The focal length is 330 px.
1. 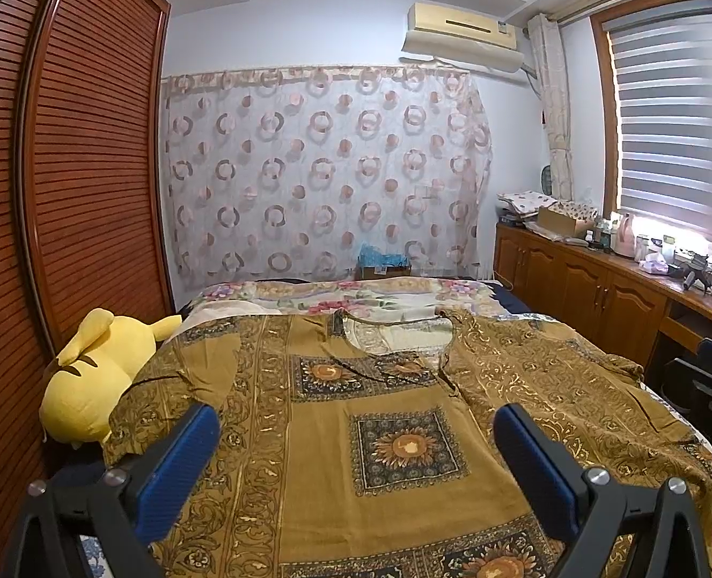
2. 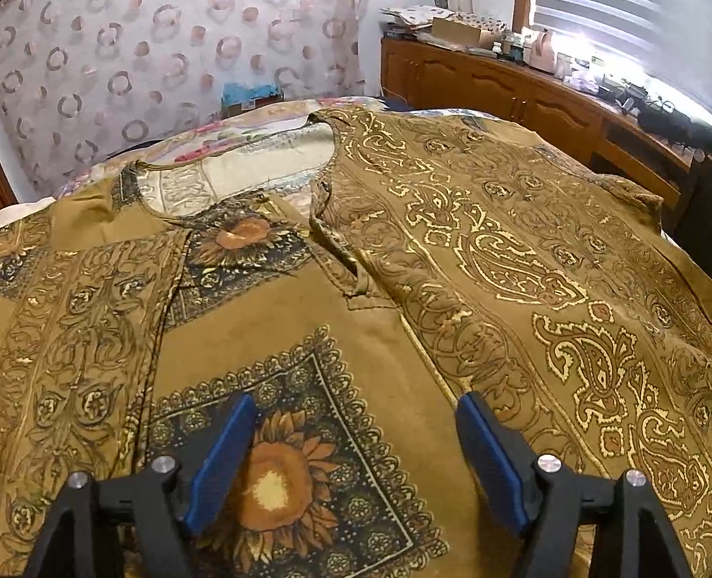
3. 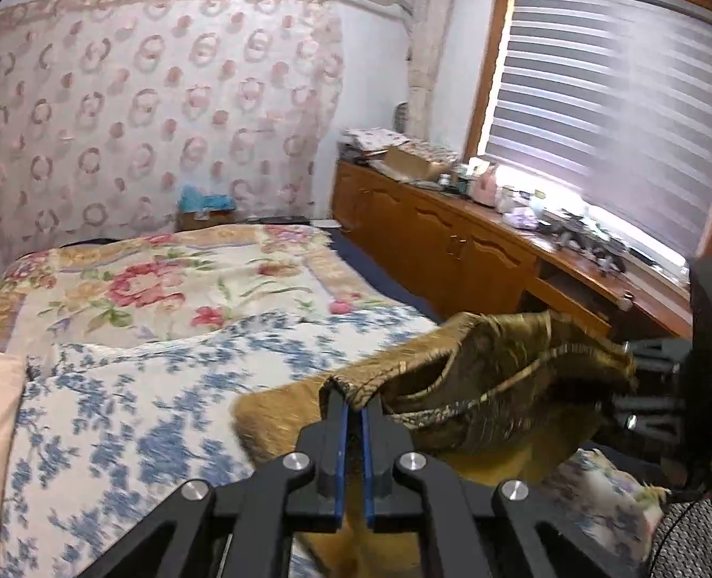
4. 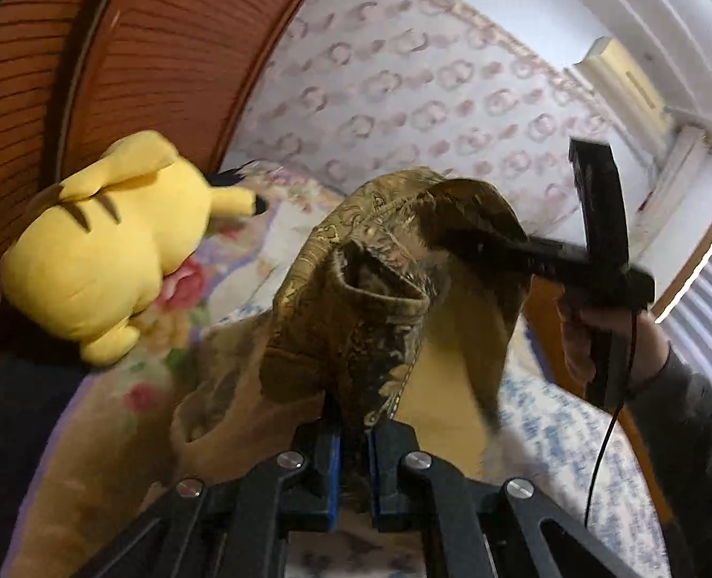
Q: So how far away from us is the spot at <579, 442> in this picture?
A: The range from the camera to the spot at <579, 442> is 0.32 meters.
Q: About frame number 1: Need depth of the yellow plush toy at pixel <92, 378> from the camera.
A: The camera is separated from the yellow plush toy at pixel <92, 378> by 0.50 meters.
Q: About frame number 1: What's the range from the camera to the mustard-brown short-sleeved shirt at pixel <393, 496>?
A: The image puts the mustard-brown short-sleeved shirt at pixel <393, 496> at a depth of 0.22 meters.
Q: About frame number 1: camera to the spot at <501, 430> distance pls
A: The distance from the camera to the spot at <501, 430> is 0.09 meters.
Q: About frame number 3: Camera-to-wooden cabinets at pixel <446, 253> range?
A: The wooden cabinets at pixel <446, 253> sit 1.53 meters from the camera.
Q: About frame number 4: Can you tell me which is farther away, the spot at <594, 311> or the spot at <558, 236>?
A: Ranking the spot at <594, 311> and the spot at <558, 236> by depth, the farther comes out as the spot at <558, 236>.
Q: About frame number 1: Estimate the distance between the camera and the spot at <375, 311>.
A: The camera is separated from the spot at <375, 311> by 1.30 meters.
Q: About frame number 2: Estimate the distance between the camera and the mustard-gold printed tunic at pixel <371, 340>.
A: The distance from the camera to the mustard-gold printed tunic at pixel <371, 340> is 0.13 meters.
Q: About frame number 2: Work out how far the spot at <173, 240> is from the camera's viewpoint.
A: From where the picture was taken, the spot at <173, 240> is about 0.18 meters away.
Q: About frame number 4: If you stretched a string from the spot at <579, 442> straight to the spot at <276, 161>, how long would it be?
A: Between the spot at <579, 442> and the spot at <276, 161>, the distance is 1.99 meters.
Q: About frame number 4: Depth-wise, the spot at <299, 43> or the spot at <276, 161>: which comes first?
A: Between the spot at <299, 43> and the spot at <276, 161>, the one closer to the camera is the spot at <299, 43>.
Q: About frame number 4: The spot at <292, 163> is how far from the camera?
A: The distance from the camera to the spot at <292, 163> is 1.88 meters.
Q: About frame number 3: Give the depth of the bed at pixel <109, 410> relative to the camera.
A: The camera is separated from the bed at pixel <109, 410> by 0.23 meters.
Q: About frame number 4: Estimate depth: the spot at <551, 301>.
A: The estimated depth of the spot at <551, 301> from the camera is 1.96 meters.
